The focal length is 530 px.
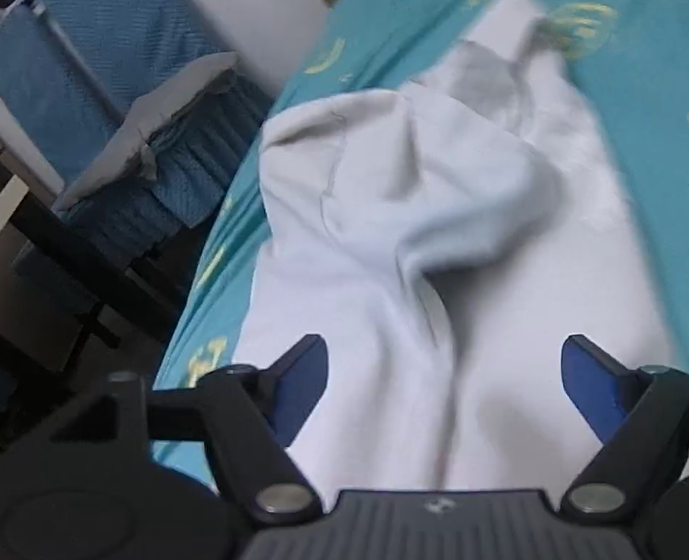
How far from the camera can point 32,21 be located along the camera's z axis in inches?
46.96

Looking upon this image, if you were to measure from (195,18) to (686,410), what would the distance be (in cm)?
131.7

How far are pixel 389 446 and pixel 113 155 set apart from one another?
1.011 meters

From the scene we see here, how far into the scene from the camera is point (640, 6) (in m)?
0.339

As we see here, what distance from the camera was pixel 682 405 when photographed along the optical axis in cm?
7.3

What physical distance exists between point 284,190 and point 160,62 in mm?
1044

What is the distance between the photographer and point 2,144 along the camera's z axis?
5.240 feet

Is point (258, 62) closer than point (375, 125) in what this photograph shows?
No

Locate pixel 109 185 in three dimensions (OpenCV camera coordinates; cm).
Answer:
(-47.5, -17.2, 98.4)

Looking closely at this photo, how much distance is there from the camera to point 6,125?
60.73 inches

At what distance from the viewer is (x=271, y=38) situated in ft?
3.871

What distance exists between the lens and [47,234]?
2.522 ft

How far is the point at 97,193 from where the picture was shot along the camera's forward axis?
102.6 centimetres

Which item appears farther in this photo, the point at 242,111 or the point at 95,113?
the point at 95,113

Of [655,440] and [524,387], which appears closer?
[655,440]

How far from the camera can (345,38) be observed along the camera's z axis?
658 millimetres

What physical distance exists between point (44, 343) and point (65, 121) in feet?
2.439

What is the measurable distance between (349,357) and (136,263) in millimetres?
1110

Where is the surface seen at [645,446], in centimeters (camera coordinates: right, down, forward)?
(4.1, 2.5, 6.4)

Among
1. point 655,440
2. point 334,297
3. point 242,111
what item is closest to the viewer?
point 655,440

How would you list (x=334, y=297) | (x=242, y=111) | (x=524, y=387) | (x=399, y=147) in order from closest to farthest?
(x=524, y=387), (x=334, y=297), (x=399, y=147), (x=242, y=111)

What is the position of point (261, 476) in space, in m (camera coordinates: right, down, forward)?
(-0.012, 0.026, 0.068)

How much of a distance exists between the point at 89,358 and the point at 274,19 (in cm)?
126.6
